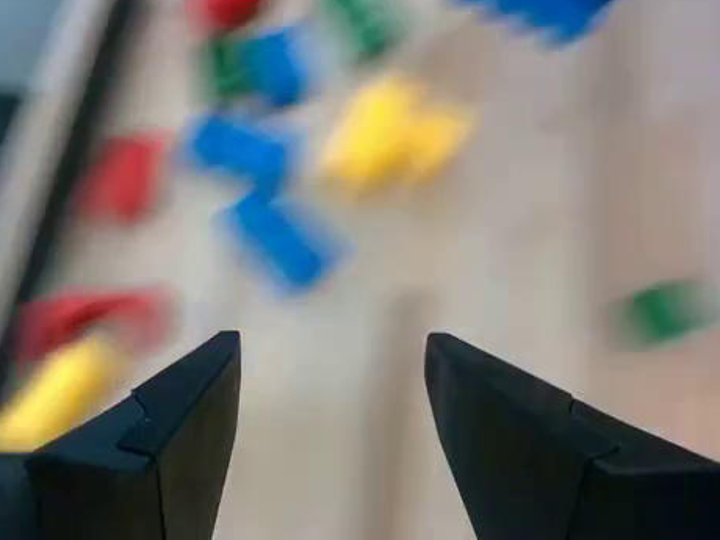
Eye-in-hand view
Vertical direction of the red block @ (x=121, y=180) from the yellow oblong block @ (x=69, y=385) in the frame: up
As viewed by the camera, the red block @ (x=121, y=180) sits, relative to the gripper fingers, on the left.
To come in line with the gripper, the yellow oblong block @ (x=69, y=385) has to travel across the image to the right.
